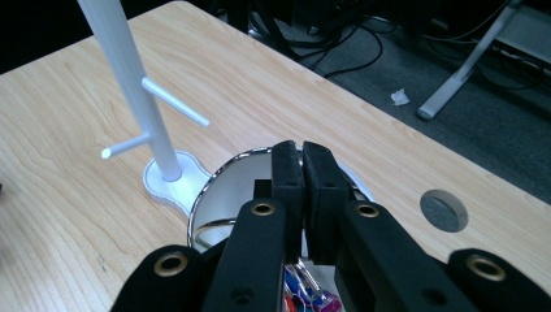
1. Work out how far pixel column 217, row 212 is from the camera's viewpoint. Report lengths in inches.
Depth: 8.7 in.
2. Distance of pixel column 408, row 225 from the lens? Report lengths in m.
Roughly 0.286 m.
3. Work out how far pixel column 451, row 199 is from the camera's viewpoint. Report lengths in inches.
It's about 12.2 in away.
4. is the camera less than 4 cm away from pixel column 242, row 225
no
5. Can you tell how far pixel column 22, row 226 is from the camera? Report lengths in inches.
It's 10.7 in away.
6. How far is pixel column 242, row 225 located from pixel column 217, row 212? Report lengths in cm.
roughly 16.0 cm
